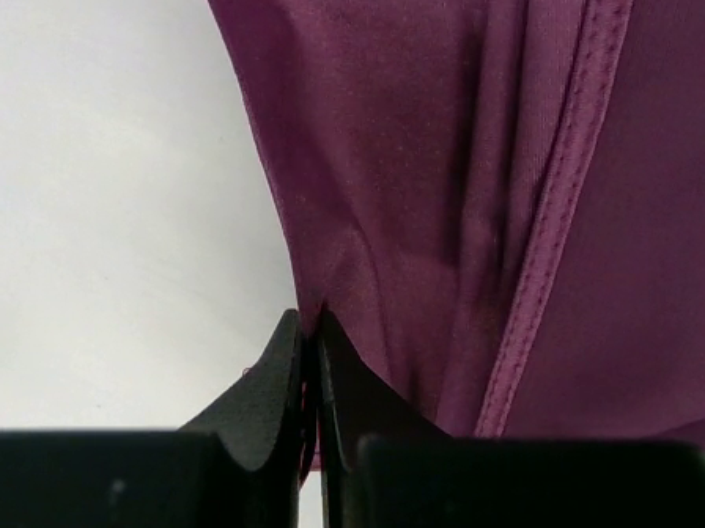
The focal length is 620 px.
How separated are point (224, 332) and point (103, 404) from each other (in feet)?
0.29

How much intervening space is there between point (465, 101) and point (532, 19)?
0.02 metres

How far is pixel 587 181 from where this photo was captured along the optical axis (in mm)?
129

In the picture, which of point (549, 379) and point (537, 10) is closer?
point (537, 10)

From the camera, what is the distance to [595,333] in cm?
14.4

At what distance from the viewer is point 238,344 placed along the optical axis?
0.690 feet

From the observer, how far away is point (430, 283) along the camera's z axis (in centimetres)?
15.7

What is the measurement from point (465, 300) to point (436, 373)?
2.5 cm

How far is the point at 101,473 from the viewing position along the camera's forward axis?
3.2 centimetres

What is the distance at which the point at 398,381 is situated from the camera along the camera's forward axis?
16.7 centimetres

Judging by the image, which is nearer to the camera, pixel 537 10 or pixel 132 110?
pixel 537 10

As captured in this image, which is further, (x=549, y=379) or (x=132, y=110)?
(x=132, y=110)

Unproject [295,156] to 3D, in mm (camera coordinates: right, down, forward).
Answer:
(-14, -26, 150)

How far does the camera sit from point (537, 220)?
0.441ft

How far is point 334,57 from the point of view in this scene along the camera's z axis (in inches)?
5.53

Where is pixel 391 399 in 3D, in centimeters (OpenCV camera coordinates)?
(0.6, 2.0, 9.4)

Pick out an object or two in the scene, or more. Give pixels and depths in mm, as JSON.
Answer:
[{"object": "stitched hem", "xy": [575, 139], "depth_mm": 125}]

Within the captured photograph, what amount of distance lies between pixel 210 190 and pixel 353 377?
10.0cm
